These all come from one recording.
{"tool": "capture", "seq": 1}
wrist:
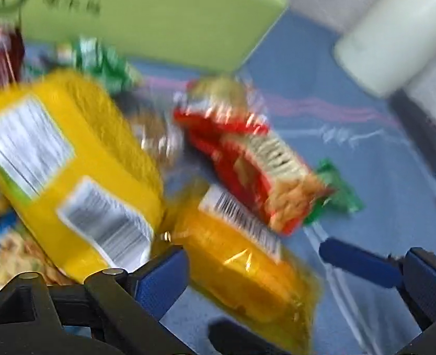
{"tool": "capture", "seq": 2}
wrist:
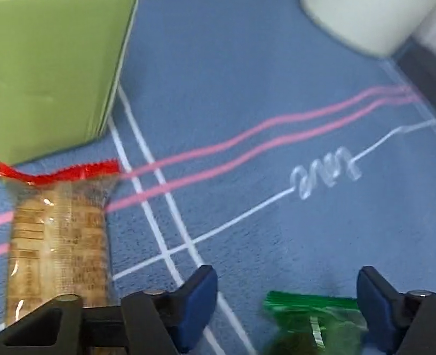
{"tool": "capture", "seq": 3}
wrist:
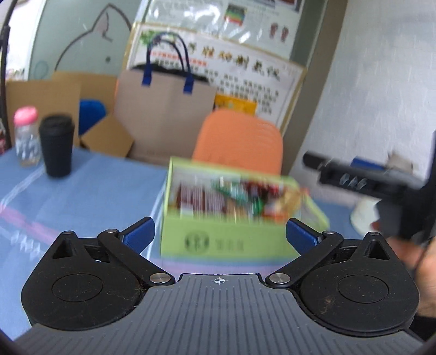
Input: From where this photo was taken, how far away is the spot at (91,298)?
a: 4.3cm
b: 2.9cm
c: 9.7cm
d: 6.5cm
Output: a
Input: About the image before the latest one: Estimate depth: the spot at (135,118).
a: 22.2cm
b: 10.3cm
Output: a
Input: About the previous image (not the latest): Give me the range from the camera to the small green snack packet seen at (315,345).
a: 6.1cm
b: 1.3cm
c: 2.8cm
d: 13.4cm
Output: d
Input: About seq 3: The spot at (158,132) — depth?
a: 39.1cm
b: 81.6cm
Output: b
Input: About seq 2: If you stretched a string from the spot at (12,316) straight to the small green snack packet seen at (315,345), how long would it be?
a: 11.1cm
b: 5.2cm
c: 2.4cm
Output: a
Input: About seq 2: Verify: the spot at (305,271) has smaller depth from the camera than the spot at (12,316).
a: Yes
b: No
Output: b
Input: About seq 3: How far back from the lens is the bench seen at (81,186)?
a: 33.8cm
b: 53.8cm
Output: a
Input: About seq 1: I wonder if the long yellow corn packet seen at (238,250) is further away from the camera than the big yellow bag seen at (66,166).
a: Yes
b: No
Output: a
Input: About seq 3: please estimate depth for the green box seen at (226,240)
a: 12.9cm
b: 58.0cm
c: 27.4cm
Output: c
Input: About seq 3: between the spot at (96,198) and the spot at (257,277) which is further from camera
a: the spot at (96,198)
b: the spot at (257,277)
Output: a
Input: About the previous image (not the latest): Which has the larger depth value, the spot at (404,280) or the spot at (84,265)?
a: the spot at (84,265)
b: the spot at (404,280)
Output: b
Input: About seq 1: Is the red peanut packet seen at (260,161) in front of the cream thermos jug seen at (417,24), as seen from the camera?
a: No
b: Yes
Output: b
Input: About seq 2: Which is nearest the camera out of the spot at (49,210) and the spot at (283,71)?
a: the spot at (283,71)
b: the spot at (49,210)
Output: b
